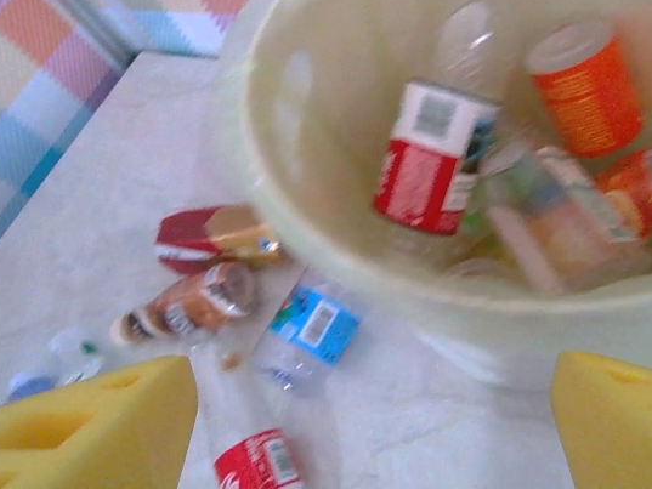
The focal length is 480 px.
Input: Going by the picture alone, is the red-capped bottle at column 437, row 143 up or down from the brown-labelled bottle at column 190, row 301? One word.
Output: up
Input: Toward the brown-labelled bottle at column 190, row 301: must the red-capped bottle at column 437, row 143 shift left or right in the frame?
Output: left
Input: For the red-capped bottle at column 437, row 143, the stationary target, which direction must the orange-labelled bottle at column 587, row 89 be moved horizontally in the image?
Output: left
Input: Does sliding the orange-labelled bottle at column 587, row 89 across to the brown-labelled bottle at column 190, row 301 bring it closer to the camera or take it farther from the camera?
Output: farther
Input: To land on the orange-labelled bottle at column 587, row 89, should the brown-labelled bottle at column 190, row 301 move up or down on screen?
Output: up
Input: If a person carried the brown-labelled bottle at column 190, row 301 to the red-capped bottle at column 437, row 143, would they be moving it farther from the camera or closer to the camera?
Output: closer
